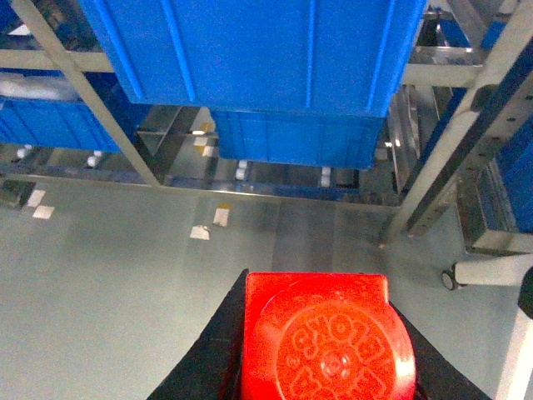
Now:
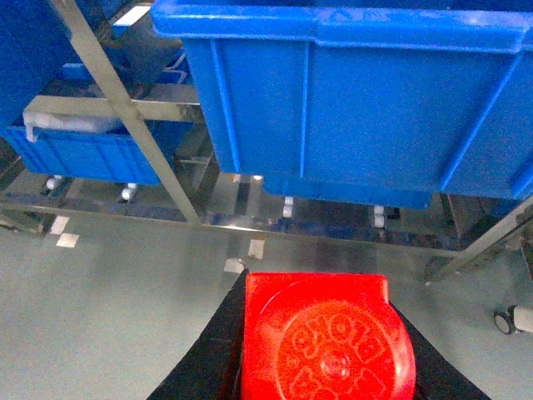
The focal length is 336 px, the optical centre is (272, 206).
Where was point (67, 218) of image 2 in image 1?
[44, 192]
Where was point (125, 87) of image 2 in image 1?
[59, 38]
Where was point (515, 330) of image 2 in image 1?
[457, 285]
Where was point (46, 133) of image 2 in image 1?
[11, 101]
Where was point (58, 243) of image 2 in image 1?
[34, 215]
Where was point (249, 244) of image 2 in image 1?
[214, 212]
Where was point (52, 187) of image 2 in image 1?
[22, 156]
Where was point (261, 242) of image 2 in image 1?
[226, 211]
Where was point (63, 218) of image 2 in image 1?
[40, 192]
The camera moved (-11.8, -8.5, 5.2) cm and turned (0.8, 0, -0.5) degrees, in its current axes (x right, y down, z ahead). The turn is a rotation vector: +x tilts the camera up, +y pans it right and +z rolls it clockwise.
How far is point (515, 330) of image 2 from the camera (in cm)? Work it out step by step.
Match in image 1: (457, 285)
Lens distortion: small
Corrected for the turn = (457, 285) rotated by (-0.8, 0, 0.5) degrees = (457, 292)
Parallax in x = 457 - 515 = -58 px
Pixels from centre = 457 - 272 = 185 px
Depth = (focal length · move right - pixels from centre · move ahead) / parallax = (336 · (-11.8) - 185 · 5.2) / (-58) = (-3964.8 - 962) / (-58) = -4926.8 / (-58) = 84.9 cm
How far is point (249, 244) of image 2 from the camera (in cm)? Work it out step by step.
Match in image 1: (214, 212)
Lens distortion: small
Corrected for the turn = (214, 212) rotated by (-0.8, 0, 0.5) degrees = (214, 216)
Parallax in x = 214 - 249 = -35 px
Pixels from centre = 214 - 272 = -58 px
Depth = (focal length · move right - pixels from centre · move ahead) / parallax = (336 · (-11.8) - (-58) · 5.2) / (-35) = (-3964.8 - (-301.6)) / (-35) = -3663.2 / (-35) = 104.7 cm
